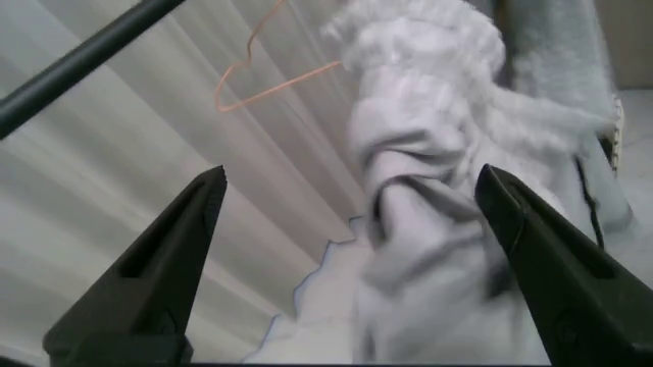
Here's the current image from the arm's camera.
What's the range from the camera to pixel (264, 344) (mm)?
1371 millimeters
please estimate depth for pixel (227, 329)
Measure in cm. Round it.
127 centimeters
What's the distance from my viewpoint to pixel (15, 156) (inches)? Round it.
31 inches
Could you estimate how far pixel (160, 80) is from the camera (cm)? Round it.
95 centimeters
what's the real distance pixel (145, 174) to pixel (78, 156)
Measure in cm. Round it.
17 centimeters
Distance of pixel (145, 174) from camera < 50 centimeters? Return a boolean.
false
